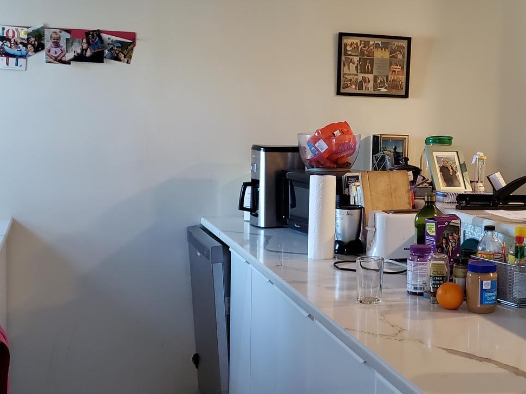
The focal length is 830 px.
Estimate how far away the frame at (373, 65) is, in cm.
405.2
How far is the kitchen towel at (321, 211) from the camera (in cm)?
281.2
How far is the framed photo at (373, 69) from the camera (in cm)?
405.2
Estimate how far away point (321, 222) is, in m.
2.764
